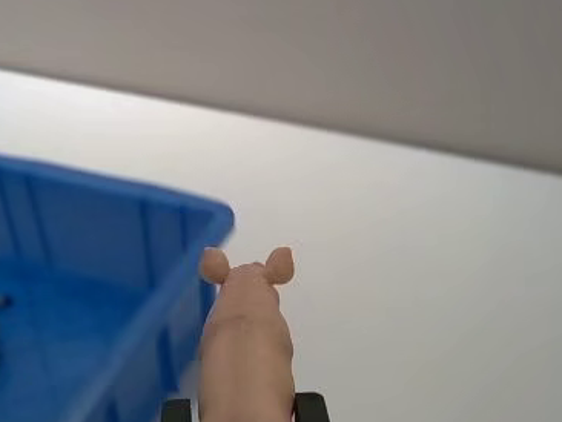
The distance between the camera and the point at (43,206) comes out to thirteen inches.
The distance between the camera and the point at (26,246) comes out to fourteen inches.
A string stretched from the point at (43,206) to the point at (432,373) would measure nine inches.
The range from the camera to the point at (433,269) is fifteen inches.
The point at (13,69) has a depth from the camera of twenty-five inches.
